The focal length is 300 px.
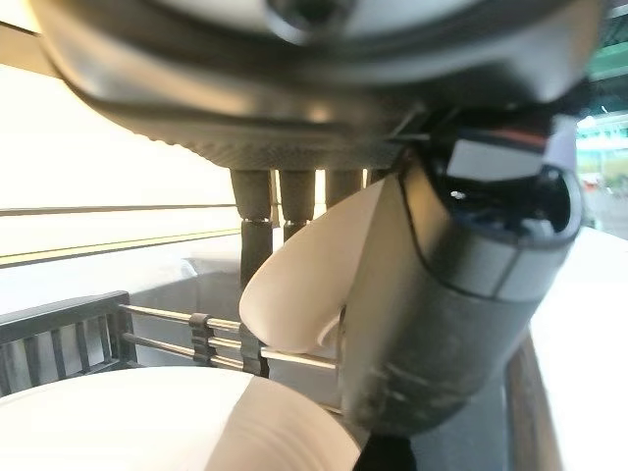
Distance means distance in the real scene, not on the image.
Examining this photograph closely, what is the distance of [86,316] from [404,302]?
1.189 feet

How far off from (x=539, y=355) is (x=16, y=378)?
15.11 inches

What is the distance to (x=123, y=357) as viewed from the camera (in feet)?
1.091

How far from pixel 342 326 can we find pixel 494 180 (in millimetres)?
54

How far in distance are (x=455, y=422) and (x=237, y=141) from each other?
8.8 cm

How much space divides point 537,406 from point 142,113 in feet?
0.341

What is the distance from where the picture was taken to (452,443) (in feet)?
0.241

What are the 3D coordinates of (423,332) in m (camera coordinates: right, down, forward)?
(0.020, 0.018, 0.062)

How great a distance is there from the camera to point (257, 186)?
0.395 feet

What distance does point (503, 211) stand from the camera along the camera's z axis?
5.2 centimetres

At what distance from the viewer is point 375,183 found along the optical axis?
3.34 inches

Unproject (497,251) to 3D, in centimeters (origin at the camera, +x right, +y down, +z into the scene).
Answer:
(2.8, 0.1, 4.9)

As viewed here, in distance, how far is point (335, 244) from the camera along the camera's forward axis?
0.295 ft

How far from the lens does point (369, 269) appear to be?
69 mm

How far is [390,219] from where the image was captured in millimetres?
61

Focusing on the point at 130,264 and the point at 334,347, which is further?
the point at 130,264

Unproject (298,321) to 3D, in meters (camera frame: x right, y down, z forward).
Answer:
(-0.010, 0.026, 0.105)

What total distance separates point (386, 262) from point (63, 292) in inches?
14.35

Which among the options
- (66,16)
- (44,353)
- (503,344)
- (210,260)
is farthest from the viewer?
(210,260)

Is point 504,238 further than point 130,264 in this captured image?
No

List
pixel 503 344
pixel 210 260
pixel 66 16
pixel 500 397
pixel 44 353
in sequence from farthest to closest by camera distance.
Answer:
1. pixel 210 260
2. pixel 44 353
3. pixel 500 397
4. pixel 503 344
5. pixel 66 16

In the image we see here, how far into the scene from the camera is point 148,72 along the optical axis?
47mm
